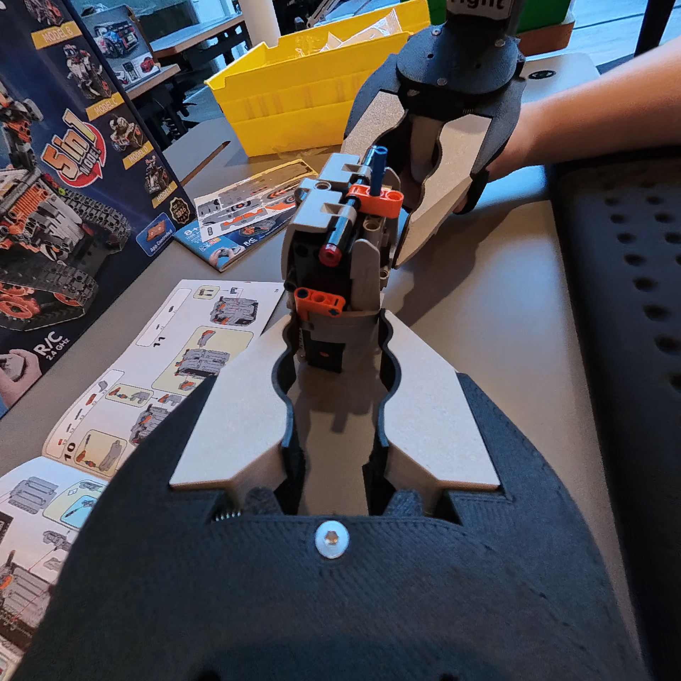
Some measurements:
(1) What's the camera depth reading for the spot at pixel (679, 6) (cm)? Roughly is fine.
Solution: ~229cm
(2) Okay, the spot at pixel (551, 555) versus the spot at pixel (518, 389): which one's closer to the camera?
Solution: the spot at pixel (551, 555)
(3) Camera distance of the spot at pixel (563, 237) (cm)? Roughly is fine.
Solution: ~22cm
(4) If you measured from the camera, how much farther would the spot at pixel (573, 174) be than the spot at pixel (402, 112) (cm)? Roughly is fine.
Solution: ~7cm
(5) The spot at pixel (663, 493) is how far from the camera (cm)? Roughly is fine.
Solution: ~11cm
